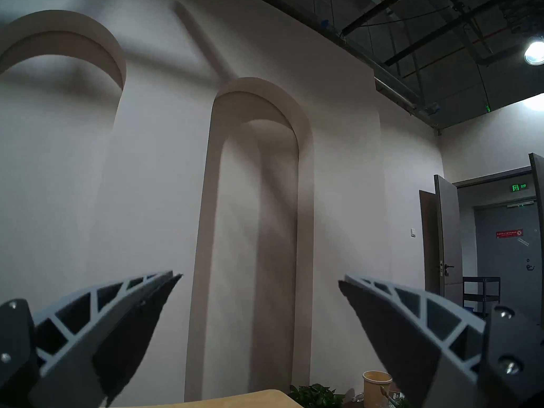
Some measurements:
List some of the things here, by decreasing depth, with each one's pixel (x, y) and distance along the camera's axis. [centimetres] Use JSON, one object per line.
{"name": "black cart", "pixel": [483, 297], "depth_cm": 294.7}
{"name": "grey door", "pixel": [450, 269], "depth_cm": 277.6}

